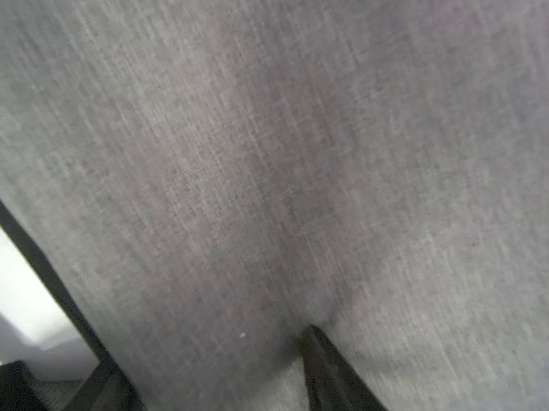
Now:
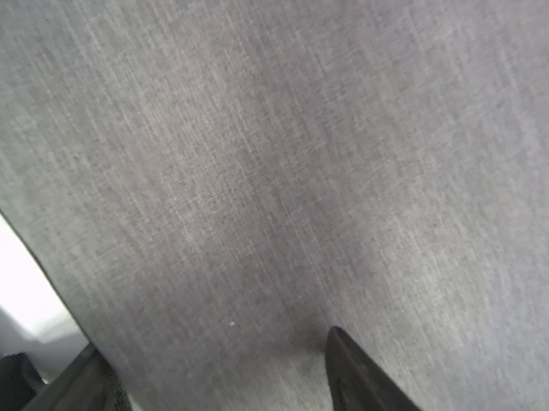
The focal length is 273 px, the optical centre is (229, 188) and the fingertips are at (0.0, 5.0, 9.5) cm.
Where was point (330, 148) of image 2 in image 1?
[356, 155]
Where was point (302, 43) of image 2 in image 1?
[332, 27]
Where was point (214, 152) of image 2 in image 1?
[221, 156]
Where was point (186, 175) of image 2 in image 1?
[190, 180]
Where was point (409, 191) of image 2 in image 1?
[450, 207]
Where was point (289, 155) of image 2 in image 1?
[306, 162]
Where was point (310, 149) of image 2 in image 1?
[332, 155]
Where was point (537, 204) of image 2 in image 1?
out of view
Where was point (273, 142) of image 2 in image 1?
[288, 146]
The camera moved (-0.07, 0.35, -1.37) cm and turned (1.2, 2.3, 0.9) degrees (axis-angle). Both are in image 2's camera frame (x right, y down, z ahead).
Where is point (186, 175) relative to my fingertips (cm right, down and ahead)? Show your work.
In image 1: (190, 180)
Lens distortion: small
Without the rotation = (190, 180) rotated by (-1.2, -2.3, -0.9) degrees = (179, 186)
Shift in y = 186 - 175 = 11 px
Pixels from centre = 186 - 188 = -2 px
Depth = (focal length * move down - pixels from centre * move ahead) / shift = (273 * 0.35 - (-2) * (-1.37)) / 11 = (95.55 - 2.74) / 11 = 92.81 / 11 = 8.4 cm
Right of the camera = (x - centre x) * depth / focal length = (186 - 229) * 8.4 / 273 = -1.3 cm
Down from the camera = (y - centre y) * depth / focal length = (175 - 188) * 8.4 / 273 = -0.4 cm
From the fingertips = (right, down, depth) - fingertips = (-1.3, -0.4, 8.4) - (0.0, 5.0, 9.5) = (-1.3, -5.4, -1.1) cm
Between the fingers? no
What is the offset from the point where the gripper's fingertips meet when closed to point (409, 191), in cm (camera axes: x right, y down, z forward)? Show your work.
In image 1: (450, 207)
Lens distortion: small
Without the rotation = (450, 207) rotated by (-1.2, -2.3, -0.9) degrees = (433, 209)
Shift in x = 433 - 409 = 24 px
Pixels from centre = 433 - 229 = 204 px
Depth = (focal length * move right - pixels from centre * move ahead) / shift = (273 * (-0.07) - 204 * (-1.37)) / 24 = (-19.11 - (-279.48)) / 24 = 260.37 / 24 = 10.8 cm
Right of the camera = (x - centre x) * depth / focal length = (409 - 229) * 10.8 / 273 = 7.1 cm
Down from the camera = (y - centre y) * depth / focal length = (191 - 188) * 10.8 / 273 = 0.1 cm
From the fingertips = (right, down, depth) - fingertips = (7.1, 0.1, 10.8) - (0.0, 5.0, 9.5) = (7.1, -4.9, 1.3) cm
Between the fingers? no
